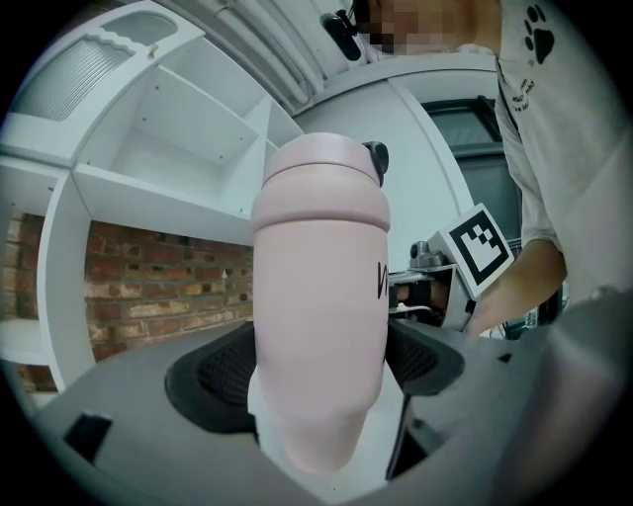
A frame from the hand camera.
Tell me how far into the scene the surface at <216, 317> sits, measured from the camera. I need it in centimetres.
Approx. 48 centimetres.

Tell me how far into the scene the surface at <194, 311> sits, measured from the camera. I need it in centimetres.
Approx. 41 centimetres.

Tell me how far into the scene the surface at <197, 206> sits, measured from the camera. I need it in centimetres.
Approx. 23 centimetres.

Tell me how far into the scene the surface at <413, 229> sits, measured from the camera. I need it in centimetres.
Approx. 71 centimetres.

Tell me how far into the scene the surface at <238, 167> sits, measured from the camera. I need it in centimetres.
Approx. 43 centimetres.

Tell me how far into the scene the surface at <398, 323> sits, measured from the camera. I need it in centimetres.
Approx. 7 centimetres.

